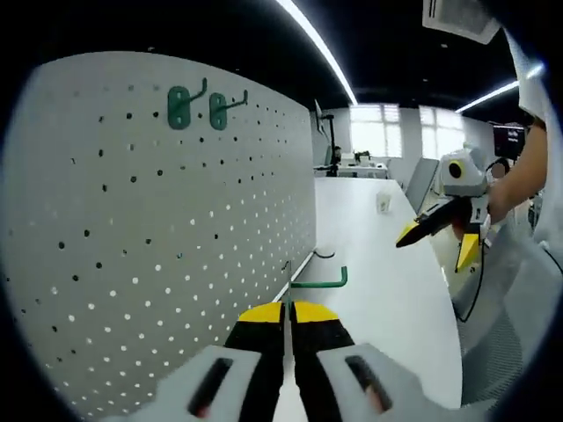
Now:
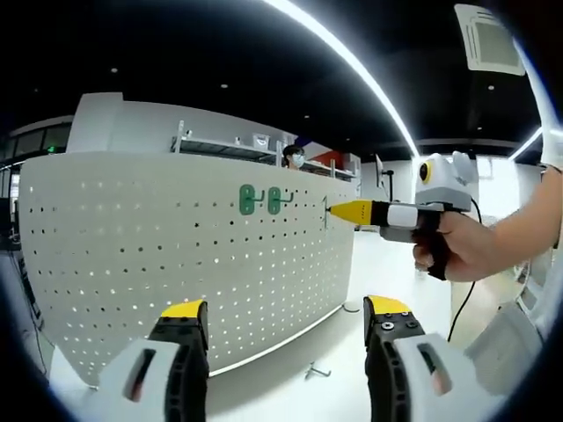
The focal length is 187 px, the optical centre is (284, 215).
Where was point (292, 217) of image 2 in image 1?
[243, 136]
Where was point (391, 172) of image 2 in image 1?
[330, 116]
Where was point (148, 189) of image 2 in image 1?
out of view
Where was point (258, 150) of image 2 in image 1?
hidden
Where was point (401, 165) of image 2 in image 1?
[339, 113]
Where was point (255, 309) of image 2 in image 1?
[217, 278]
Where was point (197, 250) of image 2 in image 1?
[105, 198]
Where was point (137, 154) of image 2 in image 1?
out of view
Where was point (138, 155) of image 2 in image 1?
out of view
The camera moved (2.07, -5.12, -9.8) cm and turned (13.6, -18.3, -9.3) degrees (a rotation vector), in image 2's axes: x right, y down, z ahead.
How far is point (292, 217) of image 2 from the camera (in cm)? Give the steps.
In image 1: (243, 136)
Lens distortion: too large to triangulate
Depth ≈ 33.6 cm
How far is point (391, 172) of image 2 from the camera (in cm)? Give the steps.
In image 1: (330, 116)
Lens distortion: too large to triangulate
Depth ≈ 195.3 cm
